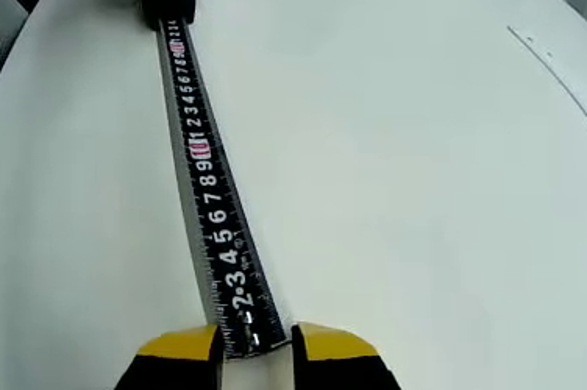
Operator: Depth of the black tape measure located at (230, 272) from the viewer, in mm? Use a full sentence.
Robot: From where the picture was taken, the black tape measure located at (230, 272) is about 135 mm away.
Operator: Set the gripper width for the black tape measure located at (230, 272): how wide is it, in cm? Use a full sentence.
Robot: The black tape measure located at (230, 272) is roughly 2.7 cm across.
